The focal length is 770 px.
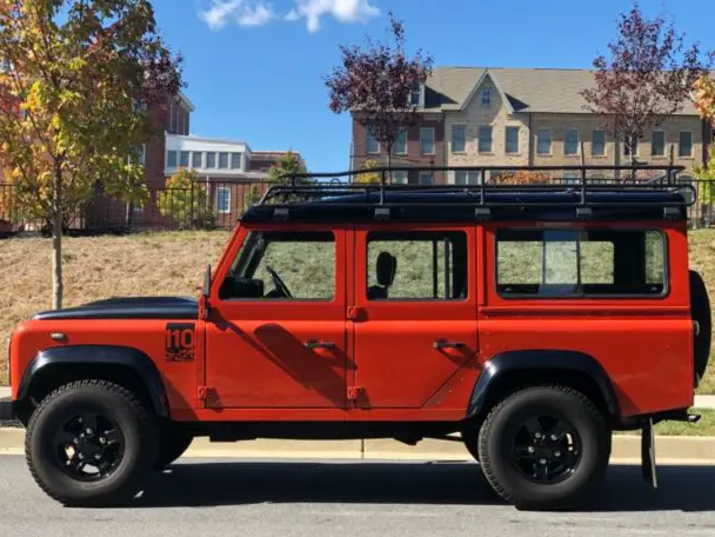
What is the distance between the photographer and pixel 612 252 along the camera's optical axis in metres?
5.64

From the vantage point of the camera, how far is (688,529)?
512 centimetres

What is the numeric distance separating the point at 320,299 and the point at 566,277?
1.78 metres

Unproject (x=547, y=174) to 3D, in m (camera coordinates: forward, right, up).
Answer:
(33.05, 8.20, 4.04)

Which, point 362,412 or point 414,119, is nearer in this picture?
point 362,412

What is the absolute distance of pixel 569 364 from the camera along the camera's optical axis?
525 cm

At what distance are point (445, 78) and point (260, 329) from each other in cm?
5305

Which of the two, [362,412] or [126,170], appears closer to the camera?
[362,412]

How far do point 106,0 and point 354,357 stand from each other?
6011 mm

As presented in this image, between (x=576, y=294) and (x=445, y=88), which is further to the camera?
(x=445, y=88)

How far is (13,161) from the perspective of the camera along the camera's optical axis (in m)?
9.09

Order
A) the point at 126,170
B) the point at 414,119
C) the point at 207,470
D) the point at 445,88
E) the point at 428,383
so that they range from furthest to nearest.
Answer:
the point at 445,88 → the point at 414,119 → the point at 126,170 → the point at 207,470 → the point at 428,383

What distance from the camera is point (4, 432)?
785 centimetres

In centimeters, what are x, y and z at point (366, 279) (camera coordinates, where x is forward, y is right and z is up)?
(547, 6, -8)

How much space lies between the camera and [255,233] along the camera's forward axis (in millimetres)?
5495

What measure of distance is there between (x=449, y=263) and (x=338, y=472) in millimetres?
2469

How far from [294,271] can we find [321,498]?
5.76 feet

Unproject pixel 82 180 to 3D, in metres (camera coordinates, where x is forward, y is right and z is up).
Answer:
(9.48, -3.39, 1.08)

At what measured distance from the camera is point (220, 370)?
5.33 meters

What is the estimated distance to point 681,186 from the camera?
5626 millimetres

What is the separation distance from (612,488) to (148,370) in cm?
381

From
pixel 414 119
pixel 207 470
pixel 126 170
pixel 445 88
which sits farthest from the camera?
pixel 445 88

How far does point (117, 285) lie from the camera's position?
567 inches
